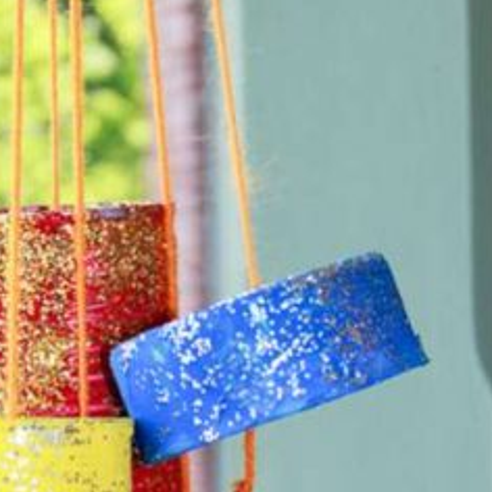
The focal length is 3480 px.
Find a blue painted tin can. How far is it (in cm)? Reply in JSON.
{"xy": [265, 357], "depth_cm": 99.3}
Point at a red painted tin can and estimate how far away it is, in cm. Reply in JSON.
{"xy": [55, 334], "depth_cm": 104.1}
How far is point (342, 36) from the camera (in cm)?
128.9
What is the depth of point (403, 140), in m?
1.28
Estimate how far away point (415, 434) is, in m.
1.30
